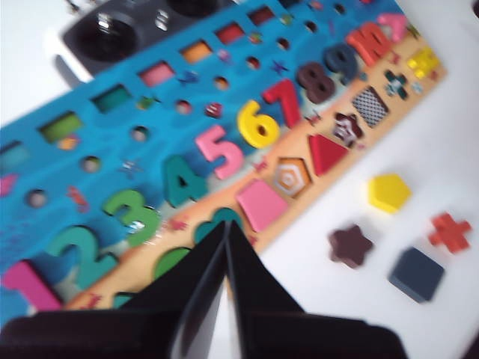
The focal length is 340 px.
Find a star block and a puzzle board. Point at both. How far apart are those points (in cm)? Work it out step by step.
Star block: pixel (351, 245), depth: about 26.3 cm
Puzzle board: pixel (113, 149), depth: about 23.4 cm
Difference in the image plane: about 18.7 cm
Depth difference = 26.3 - 23.4 = 2.9 cm
Distance = sqrt(difference in the image plane^2 + depth difference^2) = sqrt(18.7^2 + 2.9^2) = 18.9 cm
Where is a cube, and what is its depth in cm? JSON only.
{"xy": [417, 274], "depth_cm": 25.9}
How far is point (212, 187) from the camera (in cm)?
25.1
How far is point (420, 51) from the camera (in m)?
0.355
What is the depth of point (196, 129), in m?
0.256
